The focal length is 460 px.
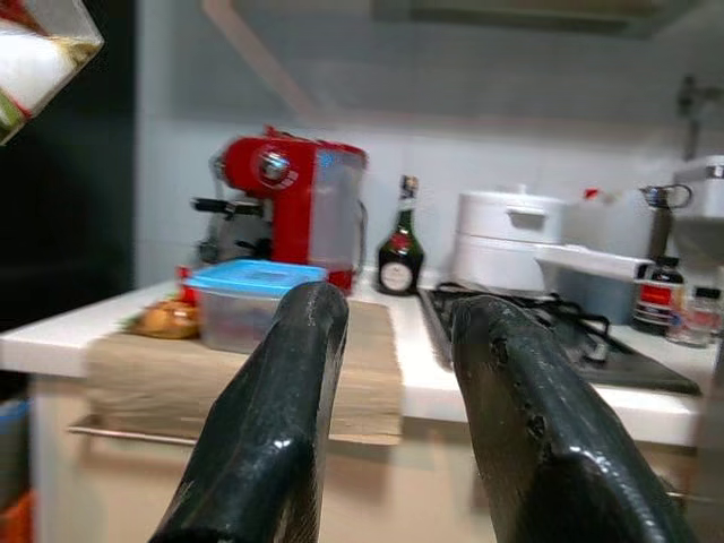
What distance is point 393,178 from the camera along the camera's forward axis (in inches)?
40.27

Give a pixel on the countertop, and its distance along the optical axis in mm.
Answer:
[428, 389], 460 mm

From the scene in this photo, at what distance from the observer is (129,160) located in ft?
3.132

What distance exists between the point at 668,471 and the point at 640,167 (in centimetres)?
73.0

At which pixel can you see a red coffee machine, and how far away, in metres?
[289, 198], 0.820 metres

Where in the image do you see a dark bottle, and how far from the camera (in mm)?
(398,255), 916 mm

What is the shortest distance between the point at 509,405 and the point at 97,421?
532 millimetres

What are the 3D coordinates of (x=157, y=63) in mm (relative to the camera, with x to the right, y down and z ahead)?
(-462, -456, 1026)

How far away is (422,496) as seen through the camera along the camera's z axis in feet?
1.596

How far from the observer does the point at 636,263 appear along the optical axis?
630mm

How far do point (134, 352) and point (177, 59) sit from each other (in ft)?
2.623

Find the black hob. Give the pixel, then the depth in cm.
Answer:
(566,333), 66.5 cm

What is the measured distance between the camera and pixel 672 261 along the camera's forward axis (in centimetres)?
80.6

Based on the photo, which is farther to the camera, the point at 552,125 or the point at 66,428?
the point at 552,125

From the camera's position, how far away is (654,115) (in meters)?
0.973

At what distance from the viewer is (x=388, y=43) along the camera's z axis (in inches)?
38.87

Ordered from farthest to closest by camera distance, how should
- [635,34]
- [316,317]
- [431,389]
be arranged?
[635,34] → [431,389] → [316,317]

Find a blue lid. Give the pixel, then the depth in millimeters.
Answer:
(258, 275), 525 millimeters

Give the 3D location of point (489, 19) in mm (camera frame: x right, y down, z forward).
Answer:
(260, -503, 928)

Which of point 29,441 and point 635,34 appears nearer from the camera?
point 29,441

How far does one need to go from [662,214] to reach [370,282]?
586 mm

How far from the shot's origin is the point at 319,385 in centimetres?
6.5
